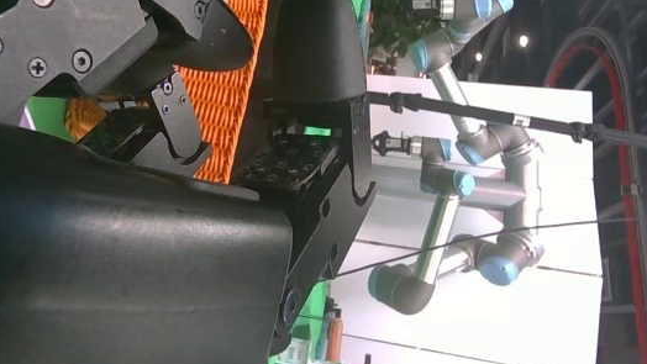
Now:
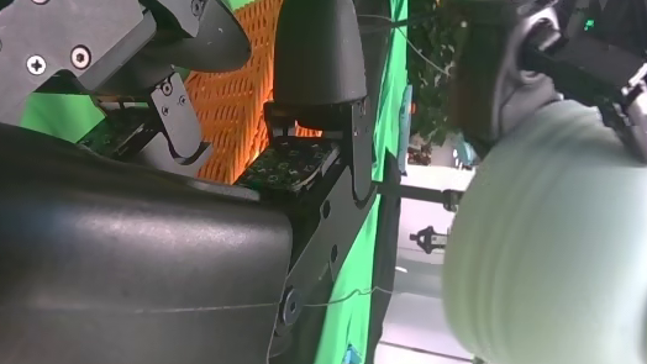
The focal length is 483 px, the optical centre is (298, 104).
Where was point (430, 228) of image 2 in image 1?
[385, 133]
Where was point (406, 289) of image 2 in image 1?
hidden
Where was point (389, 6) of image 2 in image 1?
out of view
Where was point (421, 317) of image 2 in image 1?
[378, 214]
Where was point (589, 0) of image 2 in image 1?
out of view
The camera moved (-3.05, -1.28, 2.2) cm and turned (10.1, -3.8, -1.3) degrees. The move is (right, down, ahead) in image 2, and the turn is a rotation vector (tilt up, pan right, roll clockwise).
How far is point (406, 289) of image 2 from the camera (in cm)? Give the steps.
Same point in image 1: hidden, so can't triangulate
Depth ~ 163.9 cm
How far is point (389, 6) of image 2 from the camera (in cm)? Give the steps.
Same point in image 1: out of view, so can't triangulate
Depth ~ 117.5 cm
